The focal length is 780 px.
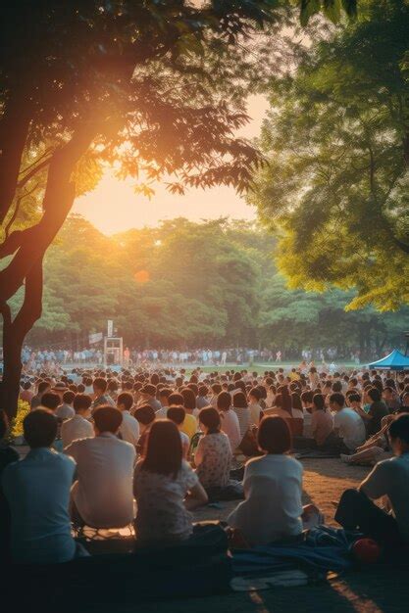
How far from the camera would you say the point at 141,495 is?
5918 mm

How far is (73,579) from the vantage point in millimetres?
5465

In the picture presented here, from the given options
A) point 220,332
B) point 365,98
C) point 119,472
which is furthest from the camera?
point 220,332

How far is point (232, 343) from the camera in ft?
236

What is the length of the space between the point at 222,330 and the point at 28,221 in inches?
1813

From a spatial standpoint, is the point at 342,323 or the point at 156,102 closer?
the point at 156,102

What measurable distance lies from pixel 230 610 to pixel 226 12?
6034 millimetres

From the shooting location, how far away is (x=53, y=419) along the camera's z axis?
5.48 m

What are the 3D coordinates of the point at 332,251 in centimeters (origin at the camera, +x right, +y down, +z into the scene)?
(373, -161, 2269)

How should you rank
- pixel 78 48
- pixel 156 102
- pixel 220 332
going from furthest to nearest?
pixel 220 332
pixel 156 102
pixel 78 48

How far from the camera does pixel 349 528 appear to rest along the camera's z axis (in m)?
6.89

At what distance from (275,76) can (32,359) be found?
37.1 metres

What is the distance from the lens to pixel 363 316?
67750 millimetres

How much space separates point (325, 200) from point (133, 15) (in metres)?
15.1

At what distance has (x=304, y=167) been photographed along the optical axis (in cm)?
2225

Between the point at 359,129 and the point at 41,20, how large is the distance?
15.1 m

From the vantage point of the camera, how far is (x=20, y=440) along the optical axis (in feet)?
49.0

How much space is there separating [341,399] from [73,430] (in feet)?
18.6

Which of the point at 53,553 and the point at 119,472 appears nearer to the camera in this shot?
the point at 53,553

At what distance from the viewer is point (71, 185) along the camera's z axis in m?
12.4

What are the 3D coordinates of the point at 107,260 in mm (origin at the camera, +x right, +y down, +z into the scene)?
(-7633, -3585, 61438)

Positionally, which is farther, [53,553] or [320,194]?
[320,194]

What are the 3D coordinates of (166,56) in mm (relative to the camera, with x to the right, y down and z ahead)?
(-626, -4100, 12789)
